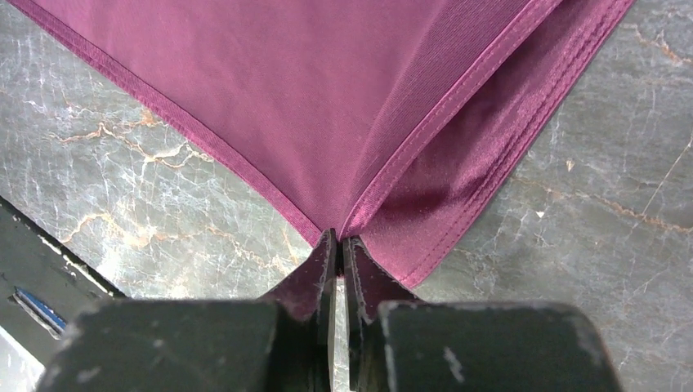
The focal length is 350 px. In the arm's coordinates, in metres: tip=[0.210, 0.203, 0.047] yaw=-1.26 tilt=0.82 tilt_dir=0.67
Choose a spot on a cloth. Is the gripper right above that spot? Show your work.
Cloth: pixel (371, 105)
Where the gripper would land: (363, 223)
Error right in the image ≈ 0.002 m
Error up in the image ≈ 0.058 m
Image right, in the arm's axes = (cos(yaw), sin(yaw)) = (cos(-1.26), sin(-1.26)) = (0.306, -0.952)
Image up, in the arm's axes = (-sin(yaw), cos(yaw)) = (0.952, 0.306)
Move = error right × image right + error up × image up = 0.002 × (0.306, -0.952) + 0.058 × (0.952, 0.306) = (0.056, 0.016) m
Goal = tip + move = (0.210, 0.203) + (0.056, 0.016) = (0.266, 0.219) m
Length of the move = √(0.056² + 0.016²) = 0.058 m
Lined up (within 0.02 m)? 0.058 ≥ 0.02, so no
